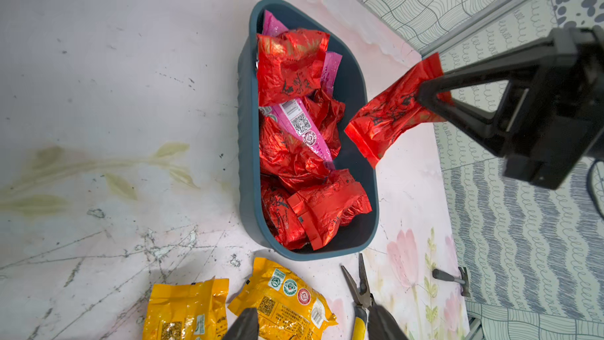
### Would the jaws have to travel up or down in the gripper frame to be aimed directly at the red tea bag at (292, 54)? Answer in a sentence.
For pointing at the red tea bag at (292, 54), the required vertical shift in gripper coordinates is up.

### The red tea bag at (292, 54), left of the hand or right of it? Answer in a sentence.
For alignment with the red tea bag at (292, 54), the direction of travel is left.

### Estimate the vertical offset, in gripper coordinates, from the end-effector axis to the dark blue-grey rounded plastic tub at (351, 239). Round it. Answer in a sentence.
The up/down offset of the dark blue-grey rounded plastic tub at (351, 239) from the tool axis, in the tool frame, is 8 cm down.

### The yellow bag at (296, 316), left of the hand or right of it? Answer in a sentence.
For alignment with the yellow bag at (296, 316), the direction of travel is left.

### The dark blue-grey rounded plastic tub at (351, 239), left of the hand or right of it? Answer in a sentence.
For alignment with the dark blue-grey rounded plastic tub at (351, 239), the direction of travel is right.

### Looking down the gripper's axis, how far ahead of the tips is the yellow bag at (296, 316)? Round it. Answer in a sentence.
Depth-wise, along the approach, the yellow bag at (296, 316) lies in front of the fingers by 8 cm.

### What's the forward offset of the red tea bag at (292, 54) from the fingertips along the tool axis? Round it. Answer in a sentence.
Counting only the direction the gripper points, the red tea bag at (292, 54) is ahead of the jaw tips by 16 cm.

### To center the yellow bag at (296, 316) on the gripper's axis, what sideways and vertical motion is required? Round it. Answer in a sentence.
To line the gripper up with the yellow bag at (296, 316) in its own frame, it should move 2 cm left and 10 cm down.

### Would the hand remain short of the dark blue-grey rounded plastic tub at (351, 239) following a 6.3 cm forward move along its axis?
Yep.

